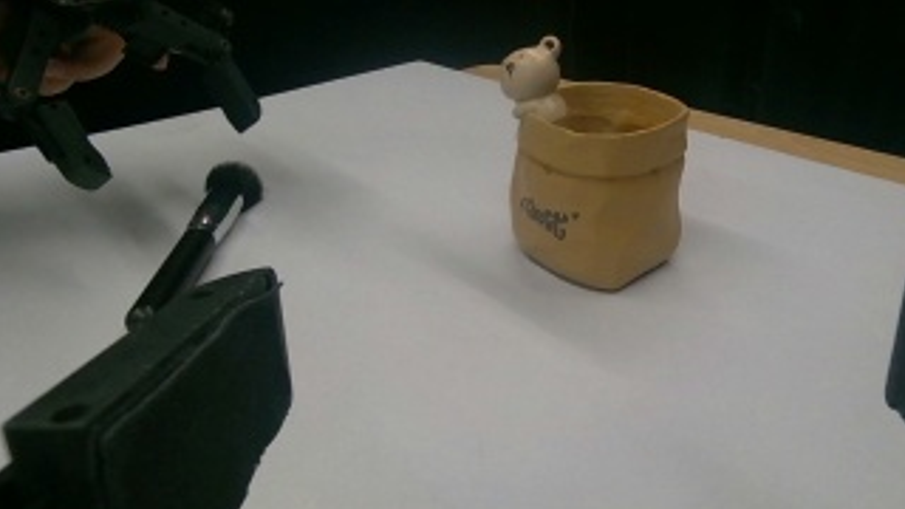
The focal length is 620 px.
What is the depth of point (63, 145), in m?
0.280
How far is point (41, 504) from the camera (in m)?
0.054
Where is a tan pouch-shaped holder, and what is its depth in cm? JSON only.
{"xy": [600, 159], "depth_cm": 25.3}
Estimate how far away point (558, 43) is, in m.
0.270
